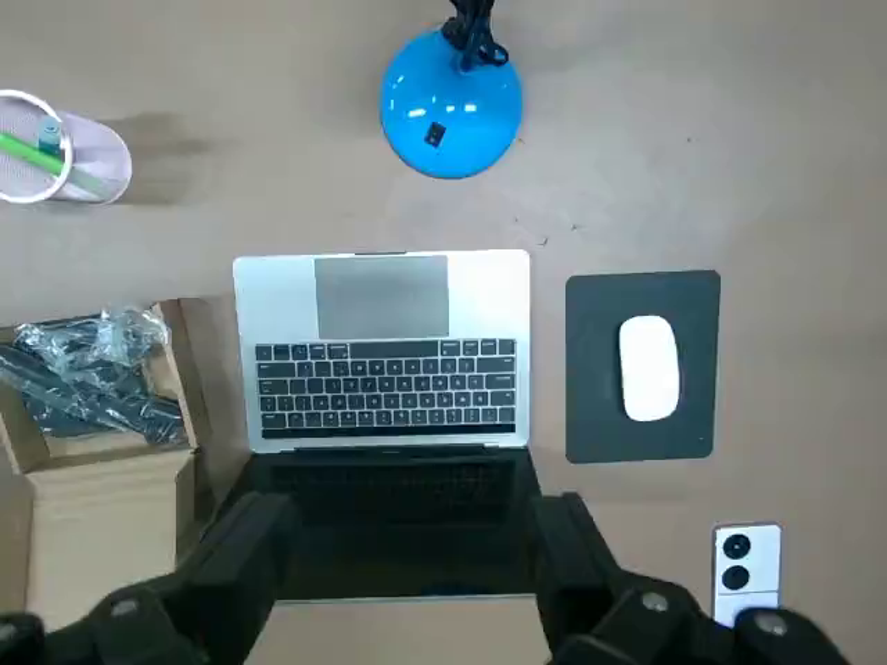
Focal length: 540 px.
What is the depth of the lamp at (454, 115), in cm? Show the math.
Physical size ≈ 13.8 cm
Endpoints: (427, 34), (475, 174)
Size in the image = √((475 − 427)² + (174 − 34)²) = 148 px
Depth = focal length × physical size ÷ size in the image = 540 × 13.8 ÷ 148 = 50.4 cm
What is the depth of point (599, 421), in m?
0.585
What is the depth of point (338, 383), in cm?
57.1
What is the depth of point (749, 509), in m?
0.604
